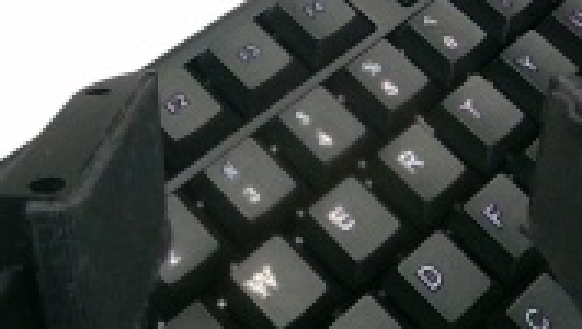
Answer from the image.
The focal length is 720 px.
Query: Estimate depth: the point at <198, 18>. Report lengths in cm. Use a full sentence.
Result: From the lens, the point at <198, 18> is about 18.2 centimetres away.
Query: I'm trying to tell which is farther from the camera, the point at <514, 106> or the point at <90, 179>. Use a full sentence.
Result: Of the two, the point at <514, 106> and the point at <90, 179>, the farther is the point at <514, 106>.
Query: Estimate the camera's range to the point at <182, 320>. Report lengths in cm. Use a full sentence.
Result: In camera coordinates, the point at <182, 320> has a depth of 12.2 centimetres.
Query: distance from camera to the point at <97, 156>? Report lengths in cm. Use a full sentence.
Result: From the lens, the point at <97, 156> is about 8.6 centimetres away.
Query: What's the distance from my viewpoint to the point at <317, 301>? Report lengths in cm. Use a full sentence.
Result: The point at <317, 301> has a depth from the camera of 12.5 centimetres.
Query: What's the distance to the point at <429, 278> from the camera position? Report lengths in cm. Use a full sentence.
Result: The camera is separated from the point at <429, 278> by 12.9 centimetres.
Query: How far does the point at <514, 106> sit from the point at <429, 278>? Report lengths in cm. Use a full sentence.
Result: The distance from the point at <429, 278> to the point at <514, 106> is 4.3 centimetres.
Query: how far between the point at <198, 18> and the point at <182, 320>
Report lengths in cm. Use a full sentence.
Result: From the point at <198, 18> to the point at <182, 320> it is 8.7 centimetres.
